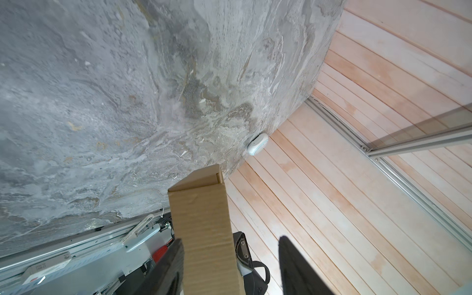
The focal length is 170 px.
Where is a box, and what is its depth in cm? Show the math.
Position in the image: (204, 224)
Opposite edges: (179, 238), (231, 229)
Span in pixels = √((231 - 179)² + (238 - 229)²) = 53 px
Real span ≈ 4.7 cm
Depth = focal length · real span / span in pixels = 170 · 4.7 / 53 = 15.1 cm
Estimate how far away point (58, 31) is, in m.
0.12
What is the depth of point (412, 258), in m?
0.71
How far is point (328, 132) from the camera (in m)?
0.83
